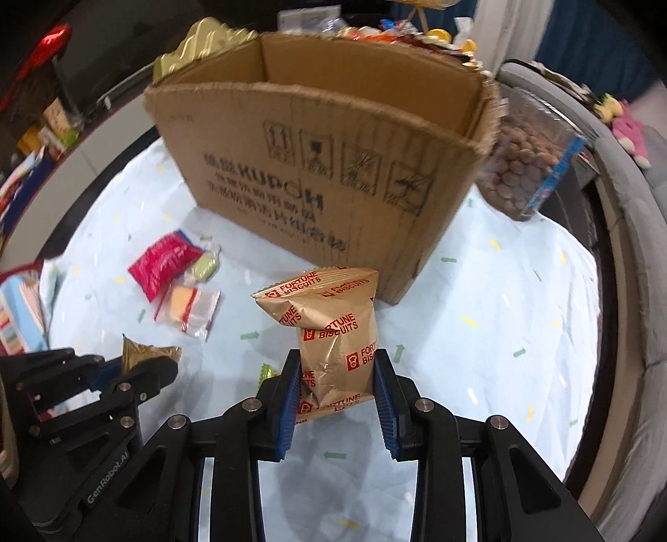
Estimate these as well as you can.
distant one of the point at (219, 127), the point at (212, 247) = point at (212, 247)
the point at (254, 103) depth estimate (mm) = 91
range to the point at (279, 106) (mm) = 88
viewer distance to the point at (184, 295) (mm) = 195
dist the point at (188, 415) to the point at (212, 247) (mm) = 153
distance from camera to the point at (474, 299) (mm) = 208
